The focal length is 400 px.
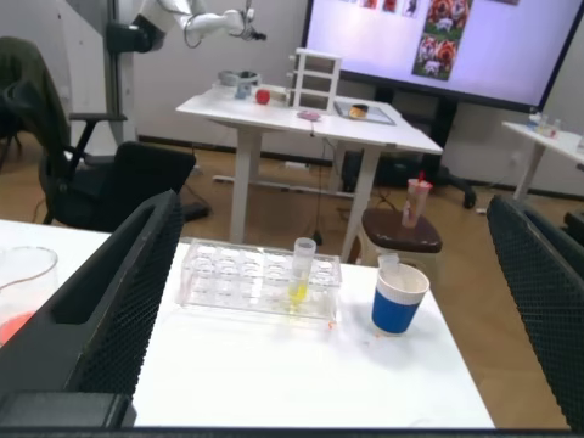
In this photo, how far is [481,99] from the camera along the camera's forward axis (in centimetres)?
291.0

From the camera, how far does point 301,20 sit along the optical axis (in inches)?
117.05

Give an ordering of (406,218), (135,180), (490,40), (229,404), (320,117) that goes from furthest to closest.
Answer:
(490,40) > (320,117) > (406,218) > (135,180) > (229,404)

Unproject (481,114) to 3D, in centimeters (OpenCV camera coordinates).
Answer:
(161.8, -88.9, 331.2)

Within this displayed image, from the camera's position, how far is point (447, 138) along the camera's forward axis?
3.193m

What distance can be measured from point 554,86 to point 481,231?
4.665 feet

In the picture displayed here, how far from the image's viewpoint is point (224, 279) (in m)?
0.594

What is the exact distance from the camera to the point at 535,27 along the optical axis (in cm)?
269.1

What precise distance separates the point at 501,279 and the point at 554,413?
89.8 centimetres

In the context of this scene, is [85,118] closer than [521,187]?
Yes

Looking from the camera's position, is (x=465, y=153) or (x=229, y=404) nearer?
(x=229, y=404)

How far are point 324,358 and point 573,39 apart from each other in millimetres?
3509

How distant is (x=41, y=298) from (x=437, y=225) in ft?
8.435

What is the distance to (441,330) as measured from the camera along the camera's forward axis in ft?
2.015

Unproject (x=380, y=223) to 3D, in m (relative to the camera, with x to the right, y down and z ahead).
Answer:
(0.343, 0.017, 1.521)

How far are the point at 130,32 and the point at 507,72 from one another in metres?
2.527

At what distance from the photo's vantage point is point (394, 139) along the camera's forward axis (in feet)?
5.859

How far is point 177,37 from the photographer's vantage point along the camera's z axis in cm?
307.8

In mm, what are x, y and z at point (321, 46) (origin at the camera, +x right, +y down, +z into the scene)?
(212, -1214, 2784)

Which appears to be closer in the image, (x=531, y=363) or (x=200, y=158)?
(x=531, y=363)

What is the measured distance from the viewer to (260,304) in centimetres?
60.8

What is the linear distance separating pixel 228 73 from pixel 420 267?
1.735m

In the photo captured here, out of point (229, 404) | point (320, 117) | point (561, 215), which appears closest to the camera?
point (229, 404)
